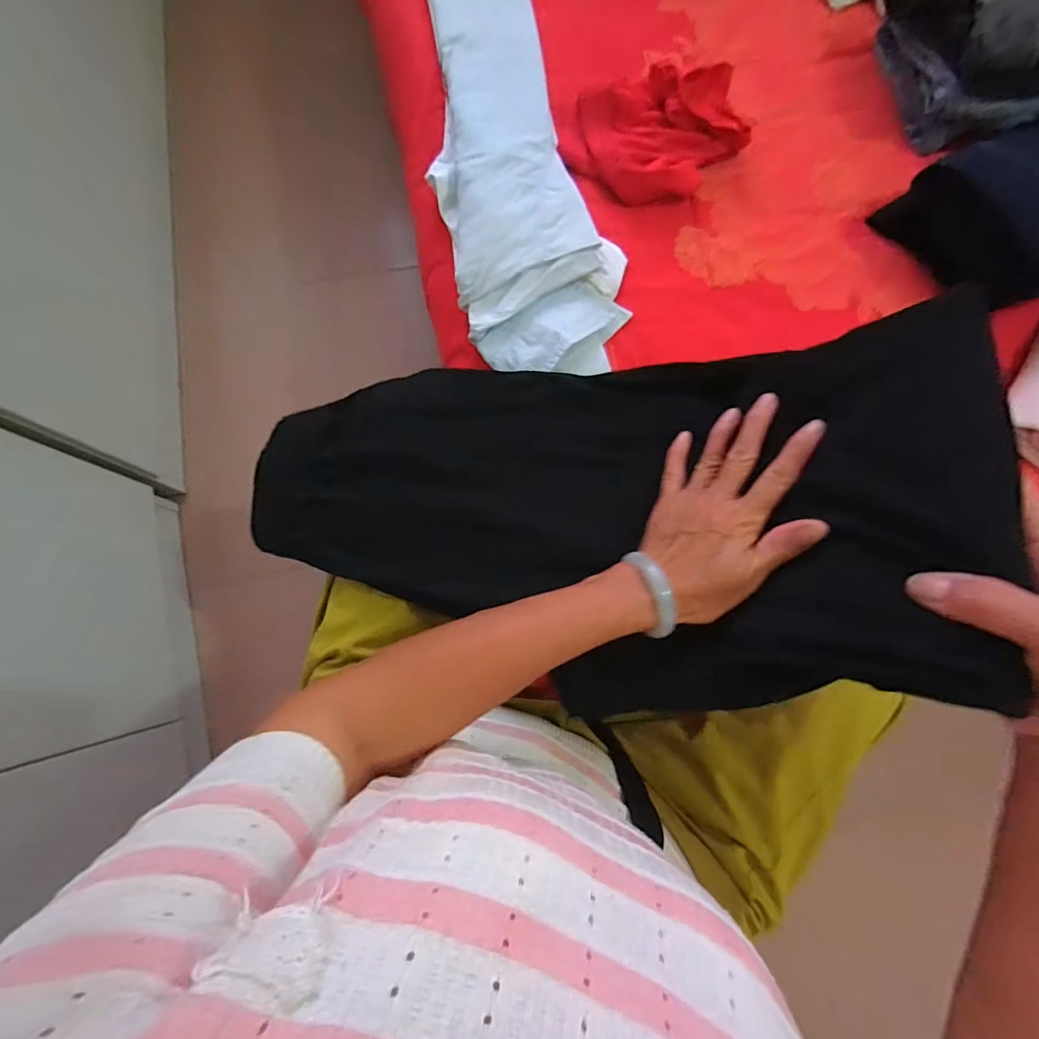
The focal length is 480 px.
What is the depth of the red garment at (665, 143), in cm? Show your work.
Endpoints: (557, 133), (751, 133)
Real size ~ 20.9 cm
Size in pixels = 751 - 557 = 194 px
Distance = focal length * real size / size in pixels = 480 * 20.9 / 194 = 51.7 cm
